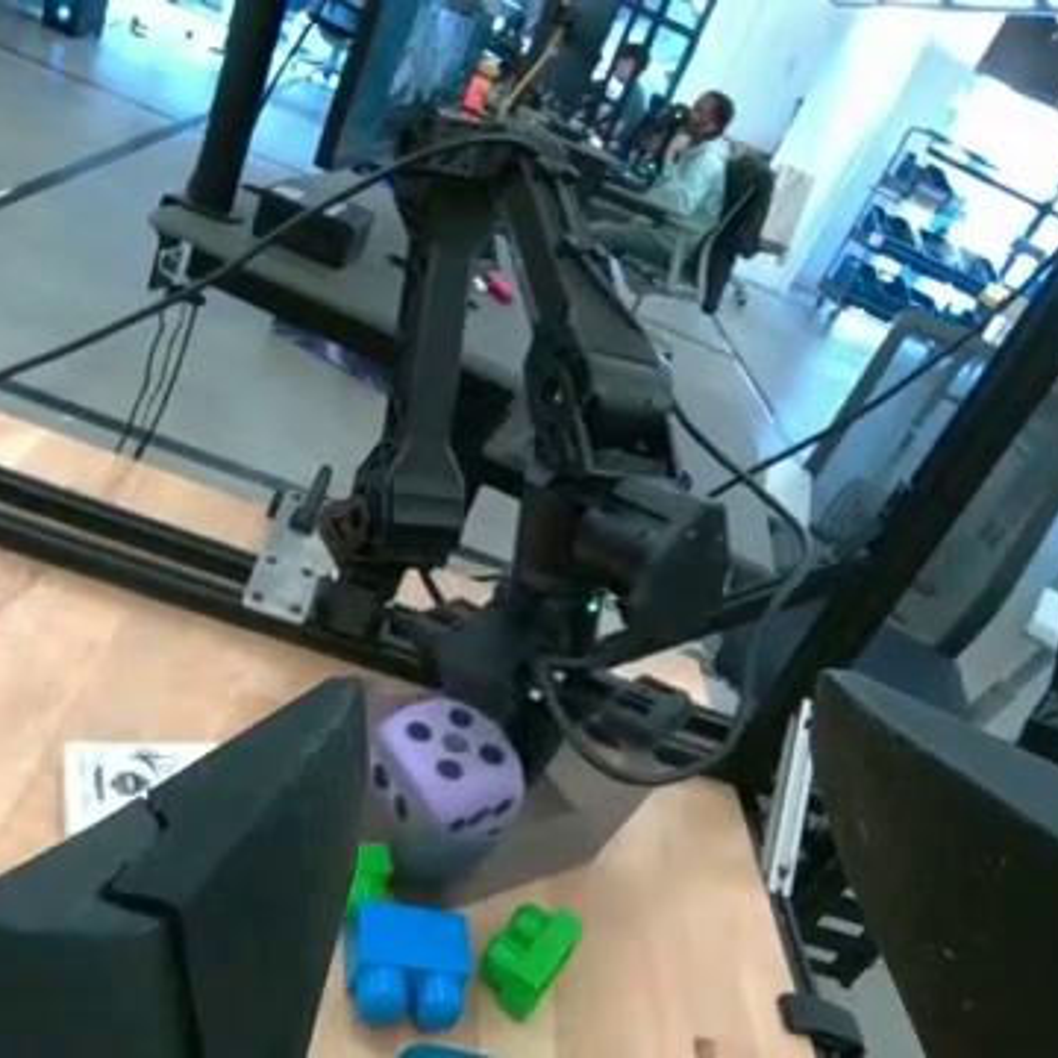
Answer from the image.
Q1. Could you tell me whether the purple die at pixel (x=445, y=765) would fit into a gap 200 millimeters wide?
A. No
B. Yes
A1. B

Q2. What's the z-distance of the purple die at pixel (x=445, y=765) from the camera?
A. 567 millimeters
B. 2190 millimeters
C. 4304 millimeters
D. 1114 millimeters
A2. A

